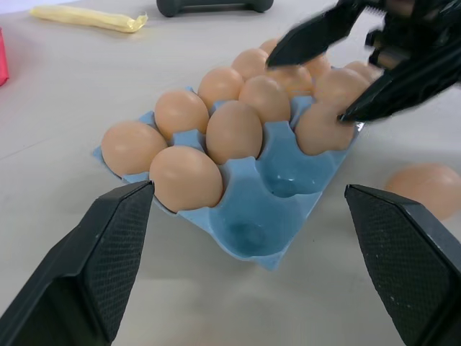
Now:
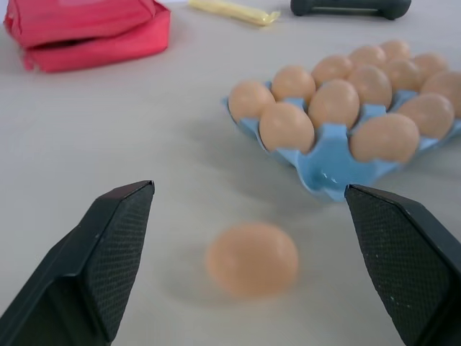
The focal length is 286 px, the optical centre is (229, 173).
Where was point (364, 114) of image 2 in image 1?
[269, 137]
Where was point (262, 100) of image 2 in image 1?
[146, 144]
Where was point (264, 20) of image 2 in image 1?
[131, 27]
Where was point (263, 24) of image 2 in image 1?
[130, 31]
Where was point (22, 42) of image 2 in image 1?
out of view
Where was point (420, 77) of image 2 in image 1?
[310, 79]
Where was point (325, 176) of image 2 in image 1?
[246, 223]
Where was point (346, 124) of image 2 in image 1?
[253, 155]
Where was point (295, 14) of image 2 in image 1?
[165, 16]
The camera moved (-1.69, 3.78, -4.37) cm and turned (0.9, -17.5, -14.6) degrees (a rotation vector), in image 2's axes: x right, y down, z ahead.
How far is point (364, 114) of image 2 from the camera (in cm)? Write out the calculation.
Match in image 1: (269, 137)
Lens distortion: small
Without the rotation = (269, 137) rotated by (-0.9, 17.5, 14.6) degrees = (372, 162)
Shift in y = 162 - 114 = 48 px
Pixels from centre = 162 - 173 = -11 px
Depth = (focal length * move down - pixels from centre * move ahead) / shift = (286 * 3.78 - (-11) * (-4.37)) / 48 = (1081.08 - 48.07) / 48 = 1033.01 / 48 = 21.5 cm
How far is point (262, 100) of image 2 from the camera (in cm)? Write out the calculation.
Match in image 1: (146, 144)
Lens distortion: small
Without the rotation = (146, 144) rotated by (-0.9, 17.5, 14.6) degrees = (244, 141)
Shift in y = 141 - 100 = 41 px
Pixels from centre = 141 - 173 = -32 px
Depth = (focal length * move down - pixels from centre * move ahead) / shift = (286 * 3.78 - (-32) * (-4.37)) / 41 = (1081.08 - 139.84) / 41 = 941.24 / 41 = 23.0 cm
